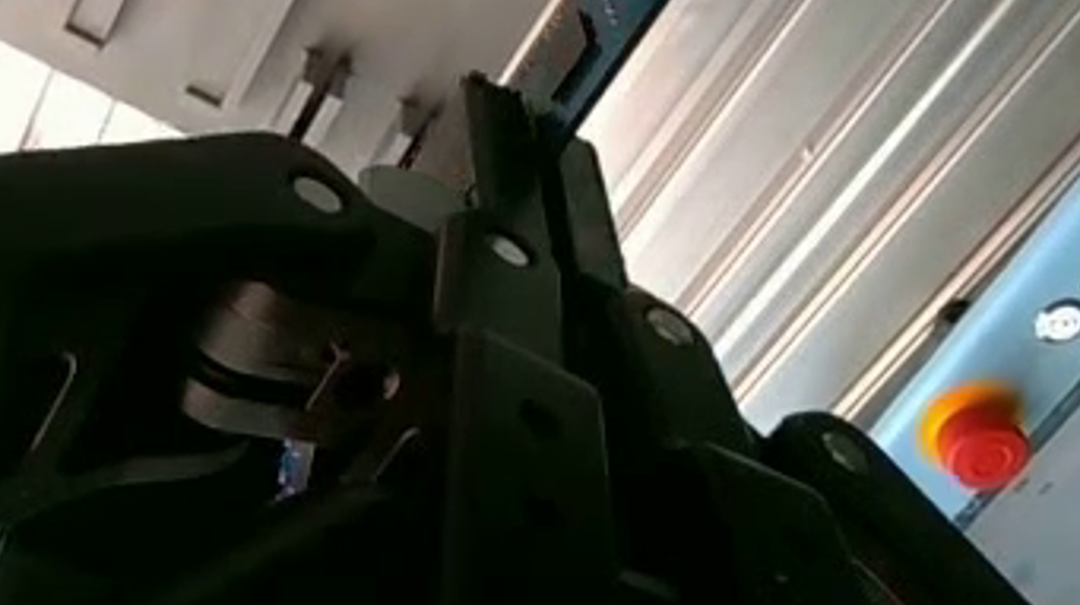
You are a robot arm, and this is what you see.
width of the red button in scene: 2.8 centimetres
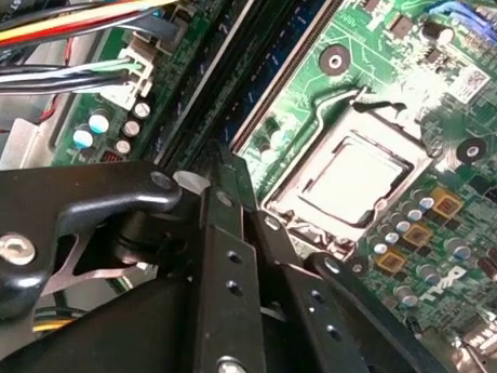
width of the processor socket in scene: 5.7 centimetres
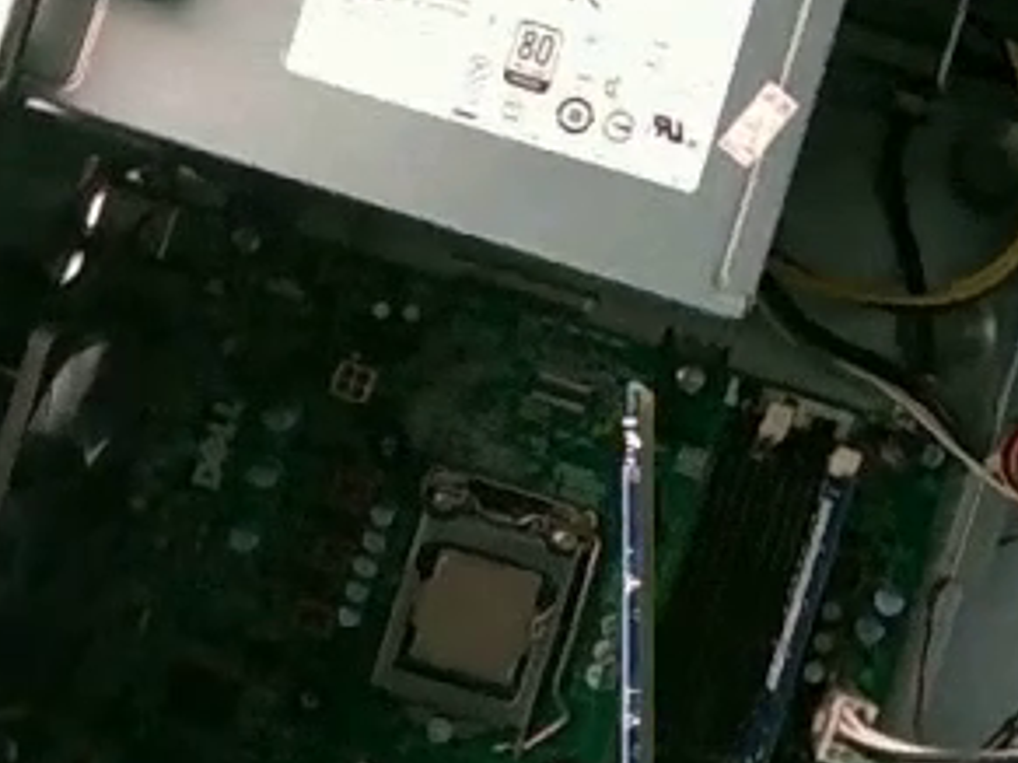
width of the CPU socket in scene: 4.8 centimetres
